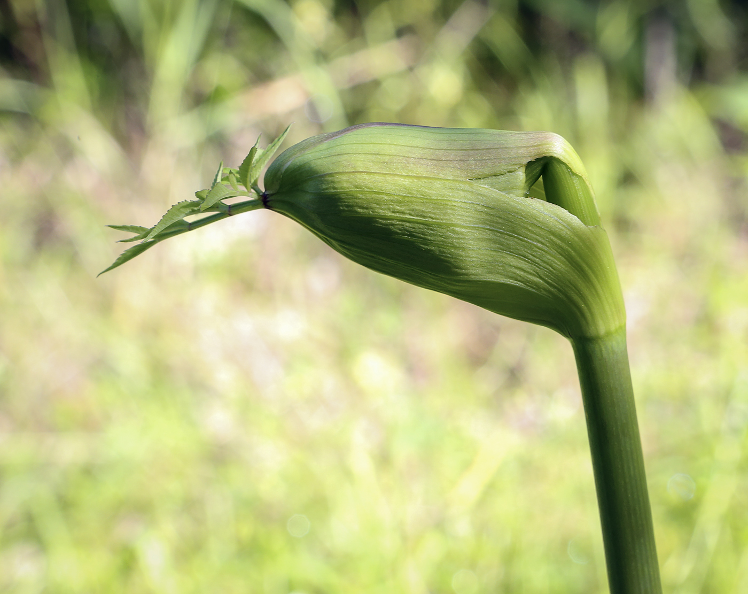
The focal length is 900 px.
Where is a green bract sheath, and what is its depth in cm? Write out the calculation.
Location: (461, 216)
Endpoints: (278, 156), (616, 273)
Size in the image = √((616 − 278)² + (273 − 156)²) = 358 px
Actual size ≈ 8.4 cm
Distance from the camera = focal length × actual size / size in the image = 900 × 8.4 / 358 = 21.1 cm
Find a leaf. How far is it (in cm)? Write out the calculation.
Location: (265, 159)
Endpoints: (244, 186), (289, 124)
Size in the image = √((289 − 244)² + (186 − 124)²) = 77 px
Actual size ≈ 1.8 cm
Distance from the camera = focal length × actual size / size in the image = 900 × 1.8 / 77 = 21.0 cm
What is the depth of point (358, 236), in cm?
21.1
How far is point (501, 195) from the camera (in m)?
0.209
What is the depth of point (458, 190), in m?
0.209
